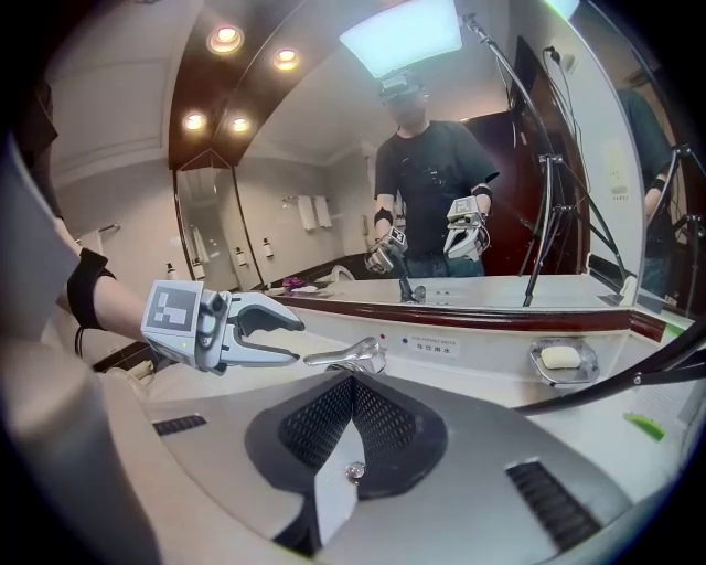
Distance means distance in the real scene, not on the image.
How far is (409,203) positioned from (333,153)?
5.322ft

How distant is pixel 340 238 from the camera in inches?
81.24

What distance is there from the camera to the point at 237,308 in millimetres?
202

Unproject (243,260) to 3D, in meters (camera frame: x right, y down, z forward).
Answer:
(-0.951, -0.206, 1.274)

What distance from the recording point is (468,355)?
248 millimetres

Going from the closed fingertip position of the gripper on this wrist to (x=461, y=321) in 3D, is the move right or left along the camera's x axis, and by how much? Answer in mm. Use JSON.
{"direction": "right", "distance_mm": 181}

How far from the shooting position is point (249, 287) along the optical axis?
4.362 ft

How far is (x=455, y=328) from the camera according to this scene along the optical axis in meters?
0.248

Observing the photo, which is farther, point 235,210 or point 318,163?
point 318,163

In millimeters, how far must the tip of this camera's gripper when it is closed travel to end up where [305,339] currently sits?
467

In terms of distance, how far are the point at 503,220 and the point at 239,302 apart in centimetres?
133.3

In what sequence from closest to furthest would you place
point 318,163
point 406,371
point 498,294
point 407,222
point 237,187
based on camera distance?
point 406,371 → point 498,294 → point 407,222 → point 237,187 → point 318,163

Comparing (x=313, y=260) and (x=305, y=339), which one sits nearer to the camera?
(x=305, y=339)

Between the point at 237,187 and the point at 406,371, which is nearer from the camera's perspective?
the point at 406,371

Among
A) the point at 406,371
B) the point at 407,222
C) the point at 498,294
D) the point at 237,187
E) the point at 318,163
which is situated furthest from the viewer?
the point at 318,163

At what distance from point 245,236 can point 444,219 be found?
147.3 cm

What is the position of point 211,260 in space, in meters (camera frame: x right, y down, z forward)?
(-1.180, -0.198, 1.126)

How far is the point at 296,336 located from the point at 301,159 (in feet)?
6.417

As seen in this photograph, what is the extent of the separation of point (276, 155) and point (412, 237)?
1.669 meters

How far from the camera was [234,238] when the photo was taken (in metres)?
1.204

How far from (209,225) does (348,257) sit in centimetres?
156.7

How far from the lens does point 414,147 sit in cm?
61.7

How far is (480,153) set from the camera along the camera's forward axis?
19.67 inches

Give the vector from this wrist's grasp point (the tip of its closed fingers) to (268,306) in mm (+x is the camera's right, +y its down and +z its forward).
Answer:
(-118, -22, 122)

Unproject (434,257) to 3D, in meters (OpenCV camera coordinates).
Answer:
(0.407, -0.138, 0.793)

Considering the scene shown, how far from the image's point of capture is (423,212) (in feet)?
2.391

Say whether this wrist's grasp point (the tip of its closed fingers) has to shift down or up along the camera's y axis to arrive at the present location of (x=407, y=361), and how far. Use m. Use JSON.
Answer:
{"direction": "down", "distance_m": 0.111}
